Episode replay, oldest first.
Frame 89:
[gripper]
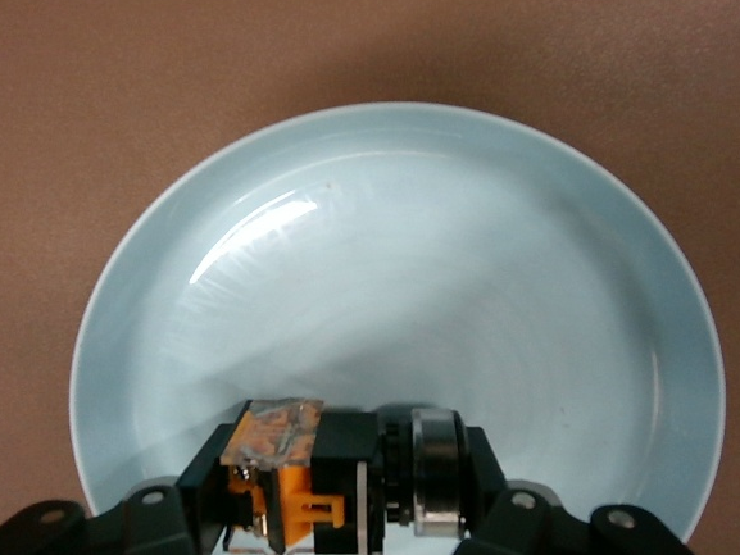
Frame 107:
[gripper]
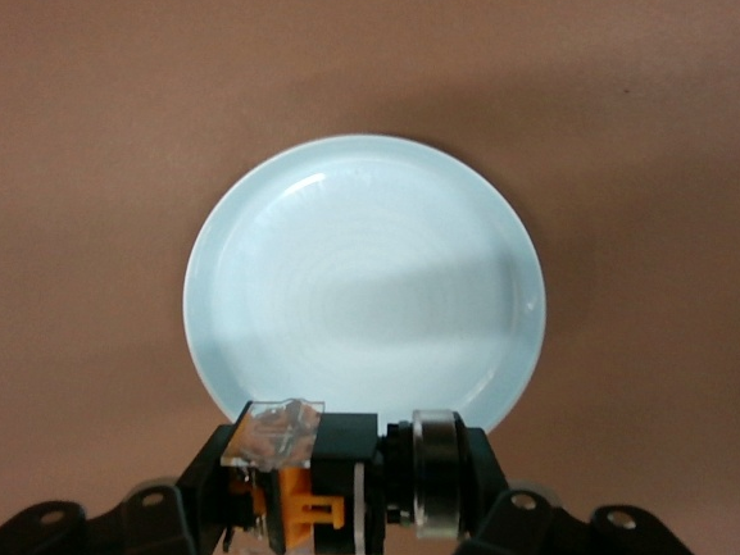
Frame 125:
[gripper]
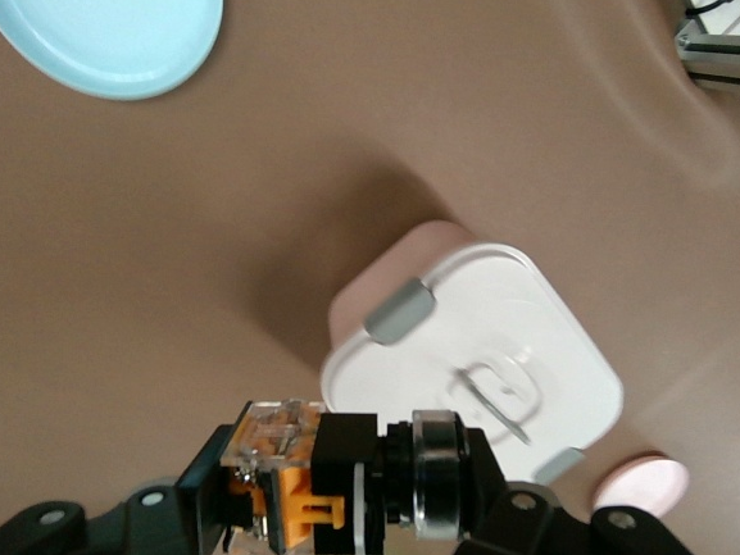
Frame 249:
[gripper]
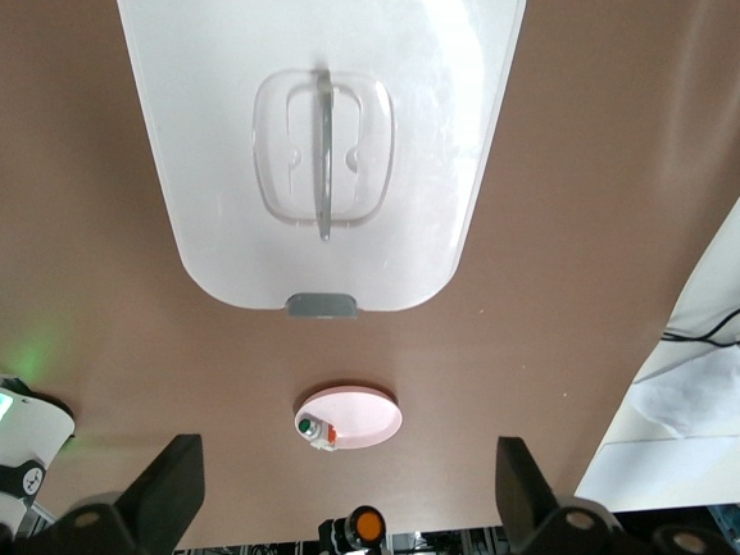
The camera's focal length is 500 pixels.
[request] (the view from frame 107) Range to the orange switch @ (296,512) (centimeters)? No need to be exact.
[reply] 12
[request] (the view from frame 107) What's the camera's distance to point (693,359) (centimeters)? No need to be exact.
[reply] 28
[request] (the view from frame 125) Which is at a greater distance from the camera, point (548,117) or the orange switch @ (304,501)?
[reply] point (548,117)
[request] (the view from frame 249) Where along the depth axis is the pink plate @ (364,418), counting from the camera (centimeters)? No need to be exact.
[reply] 87
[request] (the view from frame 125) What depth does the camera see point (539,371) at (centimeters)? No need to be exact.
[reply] 51
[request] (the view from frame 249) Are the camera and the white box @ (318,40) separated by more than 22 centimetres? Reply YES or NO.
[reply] YES
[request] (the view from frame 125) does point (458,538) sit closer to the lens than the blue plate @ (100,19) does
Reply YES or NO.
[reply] YES
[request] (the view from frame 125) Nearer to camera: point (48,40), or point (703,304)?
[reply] point (48,40)
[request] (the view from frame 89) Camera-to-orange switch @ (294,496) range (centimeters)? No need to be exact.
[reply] 12
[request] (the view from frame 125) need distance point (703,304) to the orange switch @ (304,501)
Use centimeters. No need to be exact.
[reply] 81
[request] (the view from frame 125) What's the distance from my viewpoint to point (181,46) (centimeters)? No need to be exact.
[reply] 44
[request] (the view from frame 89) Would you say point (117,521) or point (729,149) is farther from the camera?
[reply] point (729,149)
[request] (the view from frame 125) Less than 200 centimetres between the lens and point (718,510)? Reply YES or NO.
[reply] YES
